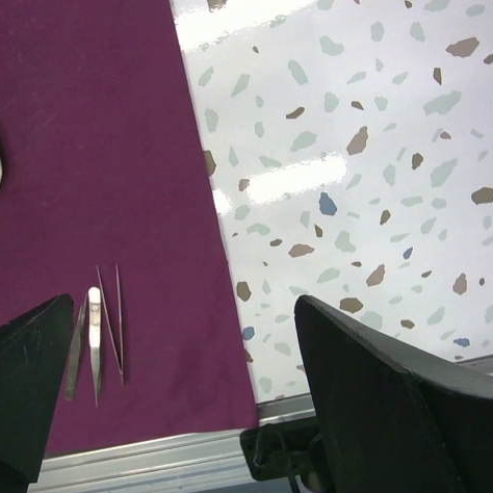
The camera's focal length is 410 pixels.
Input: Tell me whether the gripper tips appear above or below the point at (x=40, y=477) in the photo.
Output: above
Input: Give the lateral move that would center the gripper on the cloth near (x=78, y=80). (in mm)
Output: left by 79 mm
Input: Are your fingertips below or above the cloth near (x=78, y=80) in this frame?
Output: below
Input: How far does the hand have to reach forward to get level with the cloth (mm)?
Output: 210 mm
